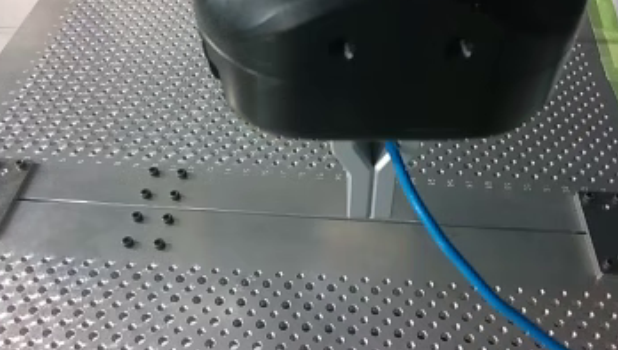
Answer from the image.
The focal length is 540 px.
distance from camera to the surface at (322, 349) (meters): 0.453
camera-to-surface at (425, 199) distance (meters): 0.556
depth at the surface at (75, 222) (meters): 0.542
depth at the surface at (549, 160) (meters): 0.589
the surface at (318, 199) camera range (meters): 0.557
